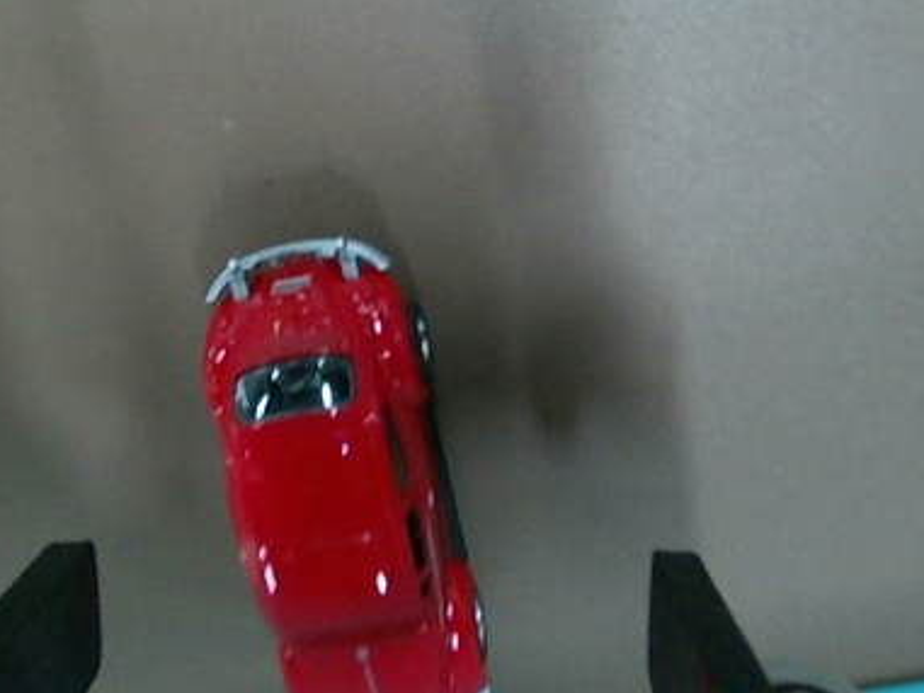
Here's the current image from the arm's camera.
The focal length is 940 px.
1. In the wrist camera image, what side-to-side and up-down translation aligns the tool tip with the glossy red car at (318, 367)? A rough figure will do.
1 centimetre to the left, 3 centimetres up.
